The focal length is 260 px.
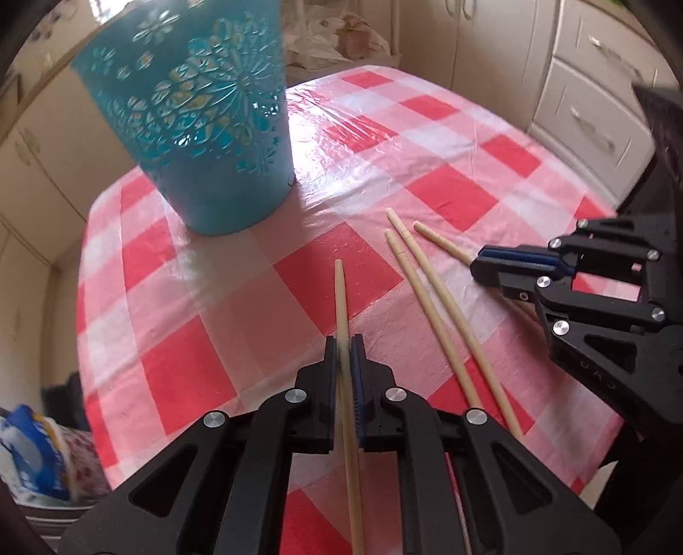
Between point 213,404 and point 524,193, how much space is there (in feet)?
0.89

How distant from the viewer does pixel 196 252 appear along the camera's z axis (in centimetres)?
16.7

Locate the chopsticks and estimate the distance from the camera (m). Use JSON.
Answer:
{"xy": [424, 298], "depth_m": 0.140}

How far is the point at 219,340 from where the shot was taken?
0.444 feet

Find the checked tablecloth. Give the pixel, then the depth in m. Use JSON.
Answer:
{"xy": [448, 197], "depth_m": 0.177}

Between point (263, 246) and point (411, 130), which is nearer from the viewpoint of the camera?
point (263, 246)

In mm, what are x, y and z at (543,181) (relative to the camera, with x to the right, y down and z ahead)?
(194, -92, 182)

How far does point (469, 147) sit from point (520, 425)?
23.3cm

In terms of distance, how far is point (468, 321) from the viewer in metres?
0.13

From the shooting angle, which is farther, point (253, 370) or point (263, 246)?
point (263, 246)

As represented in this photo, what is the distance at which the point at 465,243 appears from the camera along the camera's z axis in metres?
0.16

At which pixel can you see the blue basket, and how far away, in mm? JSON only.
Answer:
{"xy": [214, 128], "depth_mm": 103}

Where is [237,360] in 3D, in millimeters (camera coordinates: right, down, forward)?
(-55, 45, 129)

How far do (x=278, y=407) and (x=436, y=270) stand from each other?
0.12 meters

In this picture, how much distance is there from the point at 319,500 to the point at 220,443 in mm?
76

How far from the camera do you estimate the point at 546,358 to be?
0.11m

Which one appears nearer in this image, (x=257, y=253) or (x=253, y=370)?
(x=253, y=370)

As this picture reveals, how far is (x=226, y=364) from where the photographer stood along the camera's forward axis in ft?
0.42

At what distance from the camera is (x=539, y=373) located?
110 millimetres

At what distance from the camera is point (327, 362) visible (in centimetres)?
9.9
